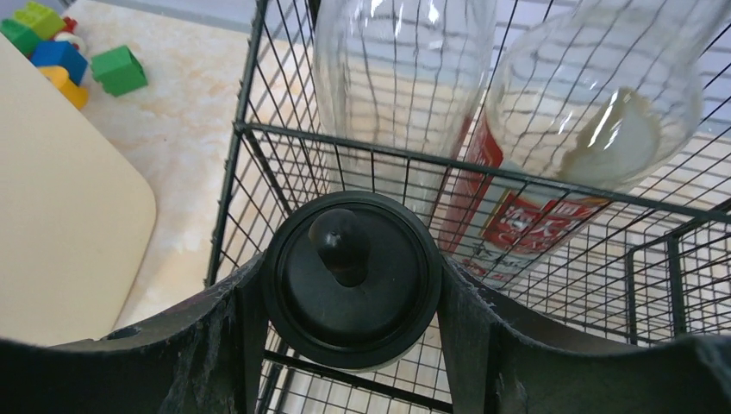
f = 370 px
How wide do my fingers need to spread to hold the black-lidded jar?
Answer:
61 millimetres
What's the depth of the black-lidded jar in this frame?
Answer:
101 millimetres
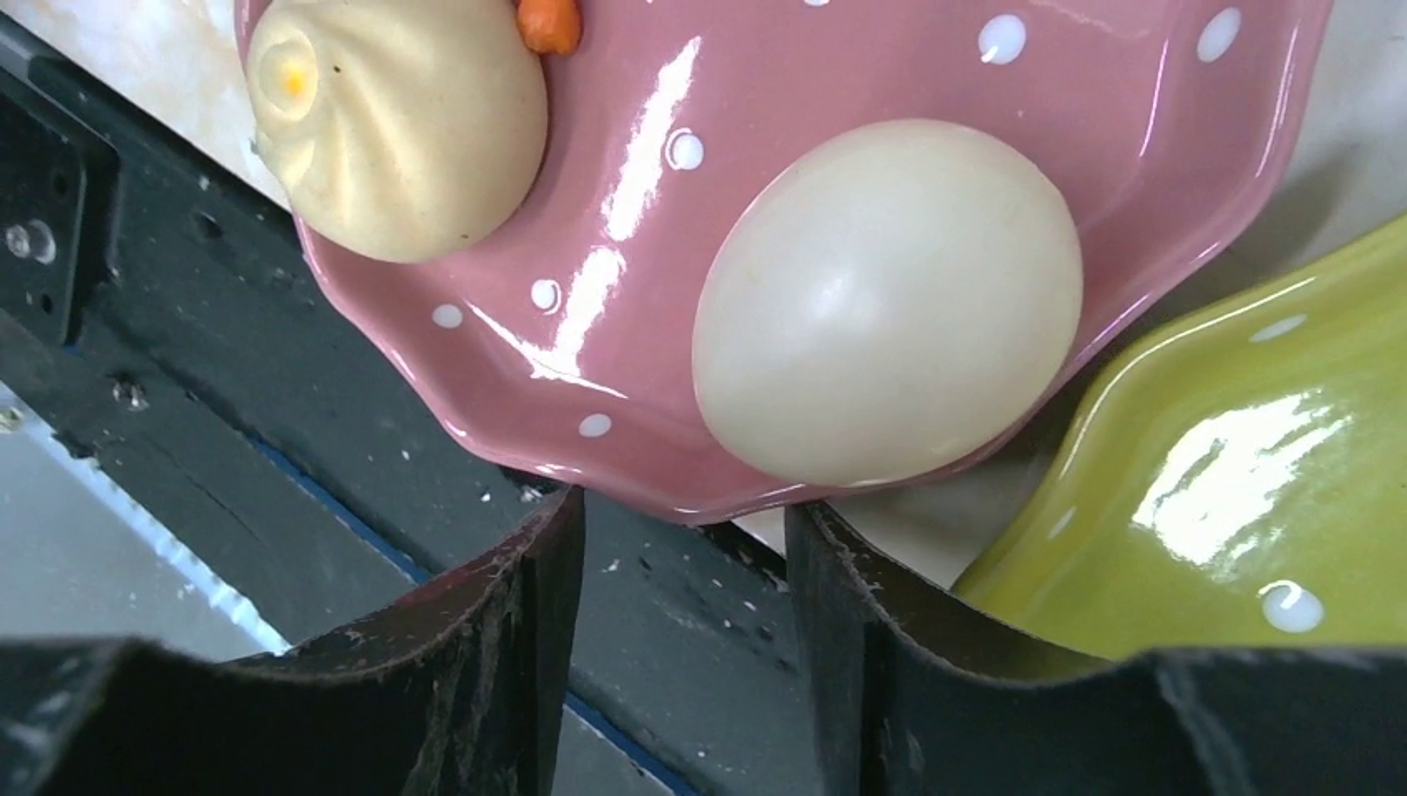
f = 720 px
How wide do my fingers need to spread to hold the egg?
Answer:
52 millimetres
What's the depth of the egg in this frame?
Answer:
88 millimetres
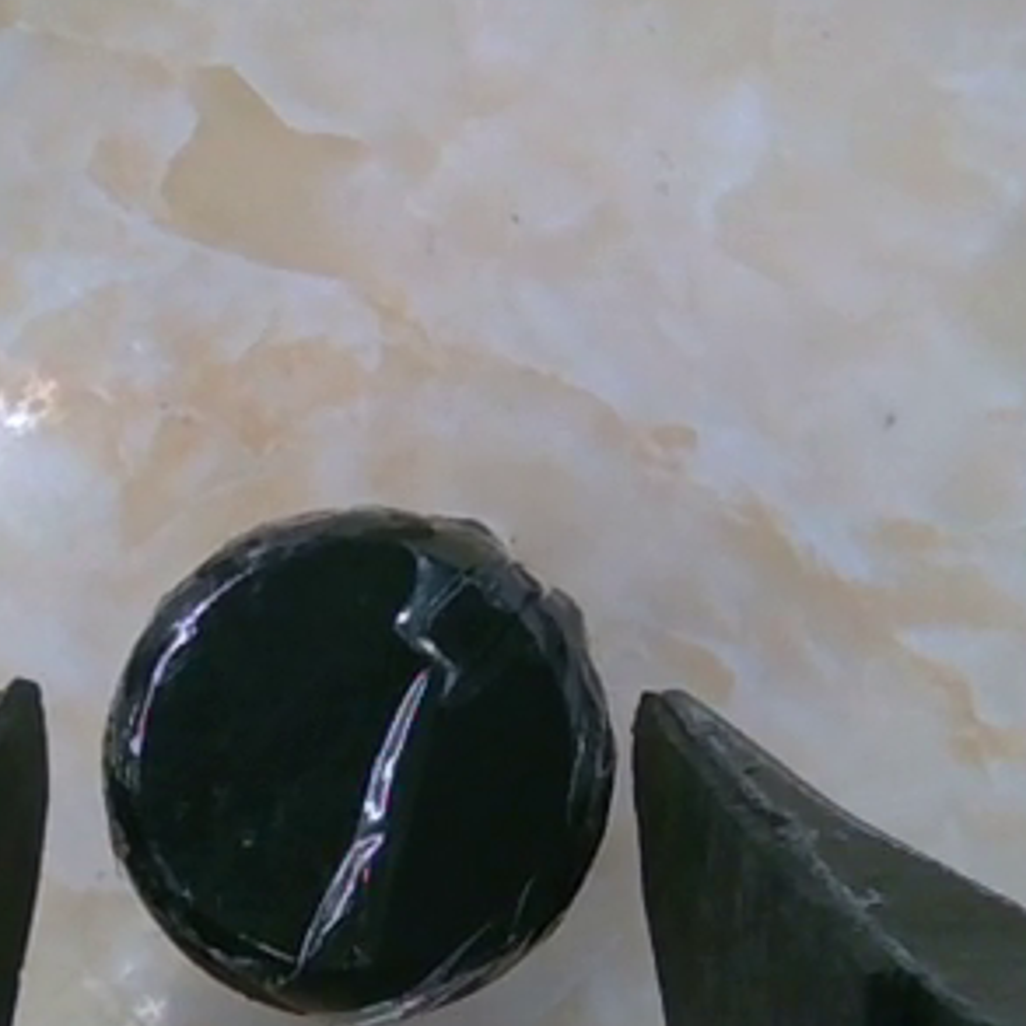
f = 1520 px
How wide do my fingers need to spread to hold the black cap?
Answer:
40 millimetres
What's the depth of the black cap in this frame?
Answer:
116 millimetres
